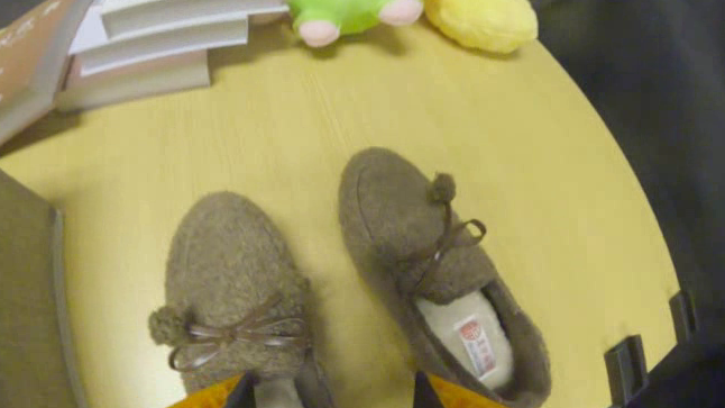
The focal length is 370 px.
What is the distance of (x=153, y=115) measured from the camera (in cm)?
29.7

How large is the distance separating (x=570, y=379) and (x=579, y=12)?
1006 millimetres

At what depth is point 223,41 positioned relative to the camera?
0.301m

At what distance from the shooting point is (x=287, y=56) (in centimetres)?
37.3

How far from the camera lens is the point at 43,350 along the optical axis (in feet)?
0.491

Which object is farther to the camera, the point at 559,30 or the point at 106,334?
the point at 559,30

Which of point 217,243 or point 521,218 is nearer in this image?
point 217,243

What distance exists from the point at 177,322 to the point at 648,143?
106.3cm

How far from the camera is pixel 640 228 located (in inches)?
15.02

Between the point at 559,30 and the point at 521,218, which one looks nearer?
the point at 521,218

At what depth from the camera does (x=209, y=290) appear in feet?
0.592

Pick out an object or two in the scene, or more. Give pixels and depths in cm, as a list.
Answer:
- table (292, 115): 33.2 cm

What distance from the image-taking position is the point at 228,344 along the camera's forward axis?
0.157 m

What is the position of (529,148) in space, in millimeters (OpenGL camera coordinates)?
(190, 76, -388)

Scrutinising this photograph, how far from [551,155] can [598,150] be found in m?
0.112

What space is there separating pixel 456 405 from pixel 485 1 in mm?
496

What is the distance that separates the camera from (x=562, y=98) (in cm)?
47.0

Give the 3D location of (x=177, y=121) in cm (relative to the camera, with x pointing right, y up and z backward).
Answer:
(-16.6, 9.0, -30.0)
